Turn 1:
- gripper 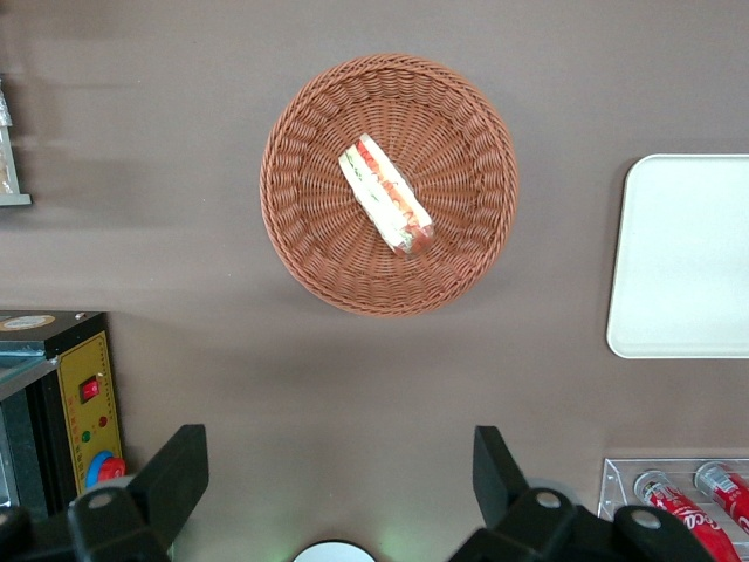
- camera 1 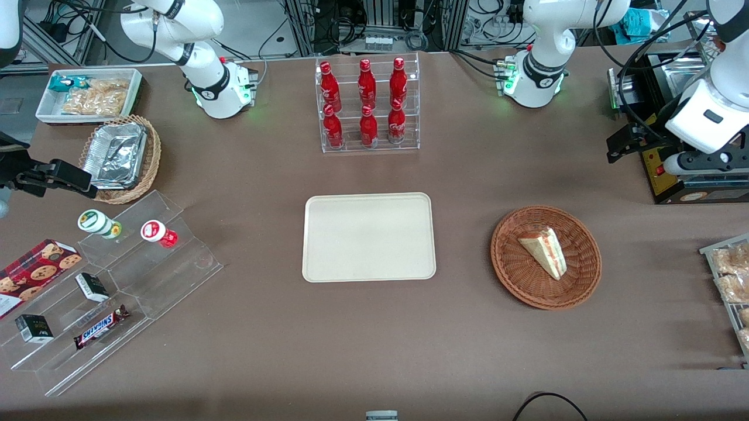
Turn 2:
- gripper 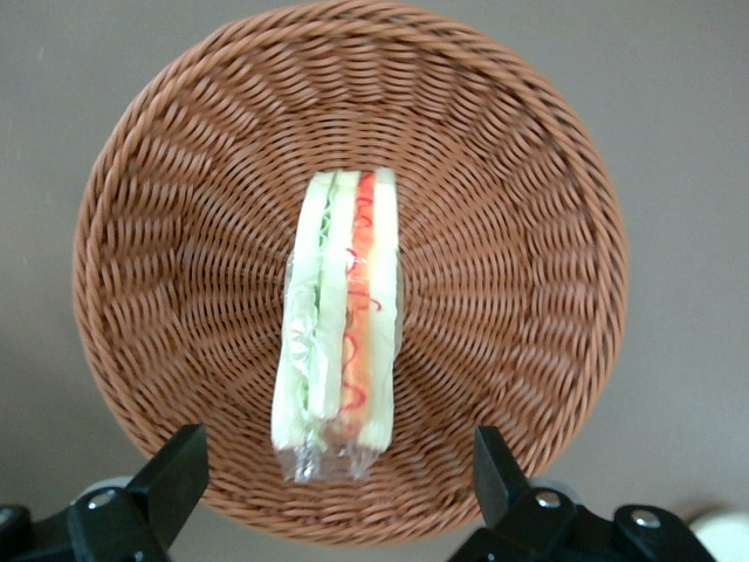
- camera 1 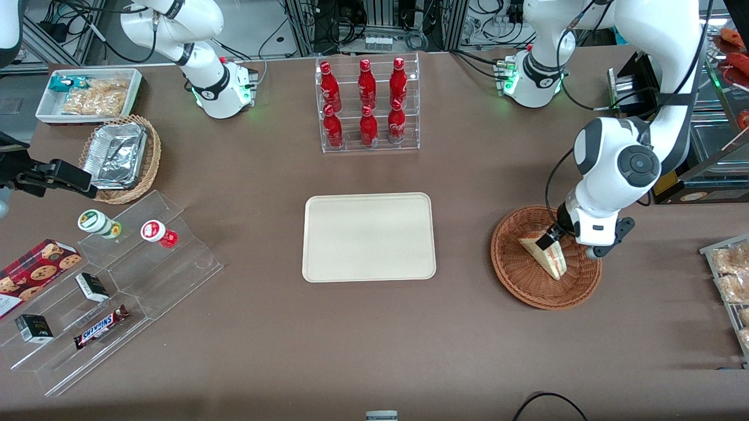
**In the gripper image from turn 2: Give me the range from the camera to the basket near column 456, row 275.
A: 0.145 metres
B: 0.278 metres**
B

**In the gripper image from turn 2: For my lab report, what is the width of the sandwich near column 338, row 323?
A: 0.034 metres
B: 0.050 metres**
B

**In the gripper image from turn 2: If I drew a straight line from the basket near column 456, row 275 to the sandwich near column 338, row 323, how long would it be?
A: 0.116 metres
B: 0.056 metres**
A

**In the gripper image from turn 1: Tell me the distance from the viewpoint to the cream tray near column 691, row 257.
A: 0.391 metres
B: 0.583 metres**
B

